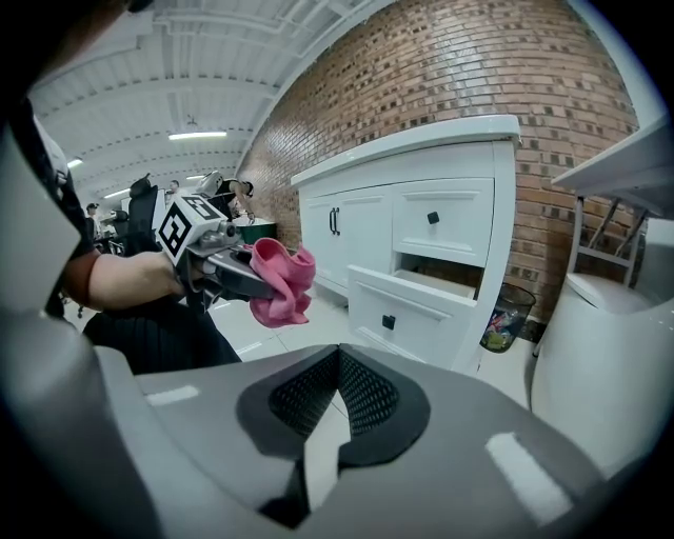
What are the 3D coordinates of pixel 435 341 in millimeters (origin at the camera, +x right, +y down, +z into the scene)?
(186, 143, 264)

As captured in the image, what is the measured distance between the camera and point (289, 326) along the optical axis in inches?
32.24

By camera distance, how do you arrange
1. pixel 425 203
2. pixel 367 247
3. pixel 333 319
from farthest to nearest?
1. pixel 333 319
2. pixel 367 247
3. pixel 425 203

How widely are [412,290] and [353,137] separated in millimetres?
1267

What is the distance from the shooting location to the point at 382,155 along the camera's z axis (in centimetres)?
44.0

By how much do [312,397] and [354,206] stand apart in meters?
0.627

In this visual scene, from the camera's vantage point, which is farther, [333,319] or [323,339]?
[333,319]

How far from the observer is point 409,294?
11.29 inches

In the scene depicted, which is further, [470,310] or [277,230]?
[277,230]

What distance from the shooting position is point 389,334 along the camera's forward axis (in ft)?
1.172

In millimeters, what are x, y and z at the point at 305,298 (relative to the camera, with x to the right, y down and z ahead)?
(-44, 41, 204)

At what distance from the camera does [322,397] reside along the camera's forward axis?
0.086m

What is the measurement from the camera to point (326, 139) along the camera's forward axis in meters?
1.220

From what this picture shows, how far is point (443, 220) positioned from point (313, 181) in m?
0.660

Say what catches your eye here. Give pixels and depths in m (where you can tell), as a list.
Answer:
- small waste bin (509, 312)
- cloth (278, 279): 0.168 m

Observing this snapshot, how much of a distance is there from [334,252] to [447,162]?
58.2 cm

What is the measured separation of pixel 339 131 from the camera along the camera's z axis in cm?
108.6

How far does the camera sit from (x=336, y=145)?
3.799 feet
